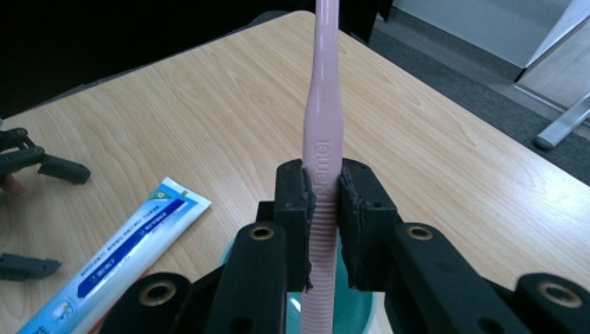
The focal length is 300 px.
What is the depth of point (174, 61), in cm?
44.6
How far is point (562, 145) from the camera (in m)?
1.148
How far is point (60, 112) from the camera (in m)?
0.382
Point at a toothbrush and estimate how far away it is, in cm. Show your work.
Position in the image: (322, 139)
Edges: (303, 166), (342, 168)
Size in the image = √((342 - 303)² + (168 - 166)²) = 39 px
Physical size ≈ 1.2 cm
Distance from the camera = focal length · physical size / size in the image = 300 · 1.2 / 39 = 9.2 cm
